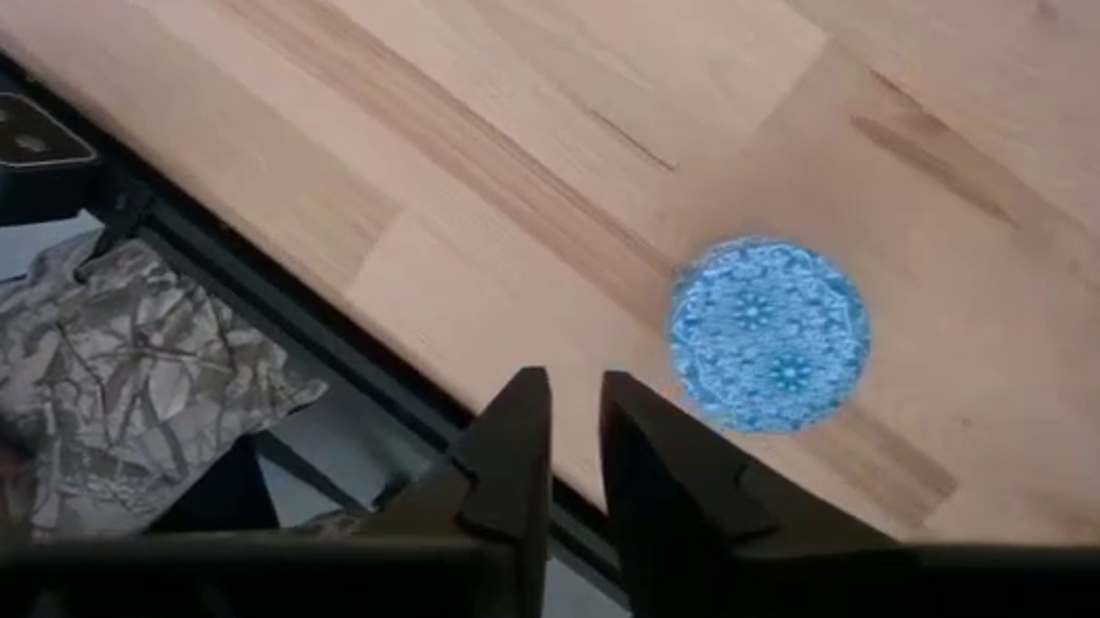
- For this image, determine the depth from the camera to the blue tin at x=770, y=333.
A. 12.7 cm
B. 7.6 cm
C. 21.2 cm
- C
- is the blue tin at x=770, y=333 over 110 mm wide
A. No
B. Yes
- A
